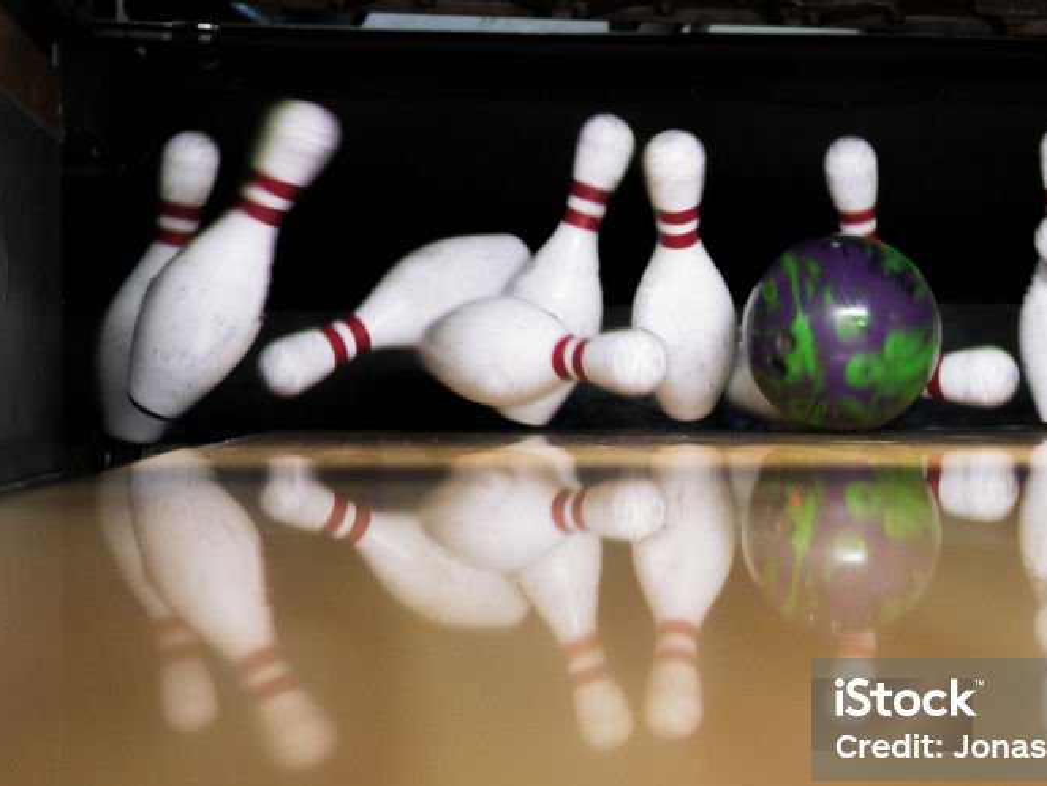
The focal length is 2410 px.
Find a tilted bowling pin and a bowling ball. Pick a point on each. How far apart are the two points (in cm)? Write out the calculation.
Tilted bowling pin: pixel (225, 269), depth ≈ 269.8 cm
Bowling ball: pixel (842, 332), depth ≈ 251.5 cm
Gap across the image ≈ 68.1 cm
Depth gap = 269.8 - 251.5 = 18.3 cm
Distance = √(gap across the image² + depth gap²) = √(68.1² + 18.3²) = 70.5 cm
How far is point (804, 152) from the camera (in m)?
2.980
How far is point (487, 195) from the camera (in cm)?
293.5
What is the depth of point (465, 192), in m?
2.932
